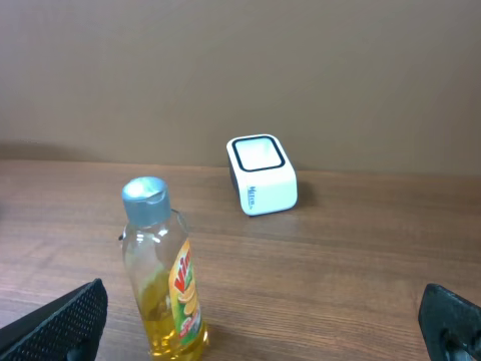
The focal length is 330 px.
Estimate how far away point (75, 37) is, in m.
0.61
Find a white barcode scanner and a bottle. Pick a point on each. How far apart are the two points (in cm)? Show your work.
White barcode scanner: at (263, 173), depth ≈ 48.3 cm
Bottle: at (156, 246), depth ≈ 22.6 cm
Gap in the image plane ≈ 9.2 cm
Depth gap = 48.3 − 22.6 = 25.7 cm
Total distance = √(gap in the image plane² + depth gap²) = √(9.2² + 25.7²) = 27.3 cm
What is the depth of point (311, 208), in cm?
50.7
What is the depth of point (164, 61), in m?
0.59
